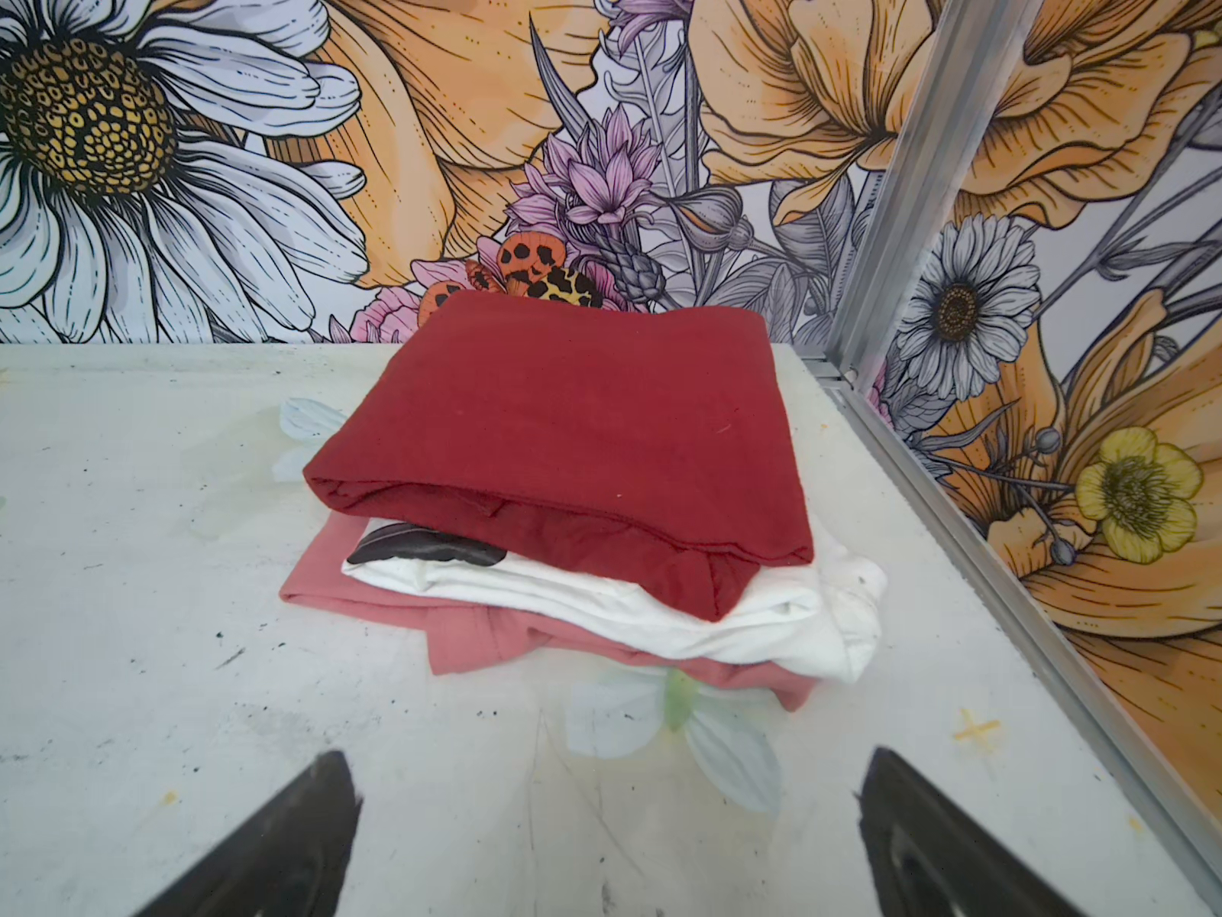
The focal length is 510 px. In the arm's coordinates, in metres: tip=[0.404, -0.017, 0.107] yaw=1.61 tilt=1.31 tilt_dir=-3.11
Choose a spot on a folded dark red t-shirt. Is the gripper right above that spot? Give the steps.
Folded dark red t-shirt: pixel (585, 422)
Going straight down, the gripper lands at: (585, 914)
Error right in the image ≈ -0.006 m
Error up in the image ≈ 0.169 m
Image right, in the arm's axes = (cos(yaw), sin(yaw)) = (cos(1.61), sin(1.61)) = (-0.039, 0.999)
Image up, in the arm's axes = (-sin(yaw), cos(yaw)) = (-0.999, -0.039)
Move = error right · image right + error up · image up = -0.006 · (-0.039, 0.999) + 0.169 · (-0.999, -0.039) = (-0.169, -0.013) m
Goal = tip + move = (0.404, -0.017) + (-0.169, -0.013) = (0.235, -0.030) m
Length of the move = √((-0.169)² + (-0.013)²) = 0.169 m
Lined up (within 0.02 m)? 0.169 ≥ 0.02, so no
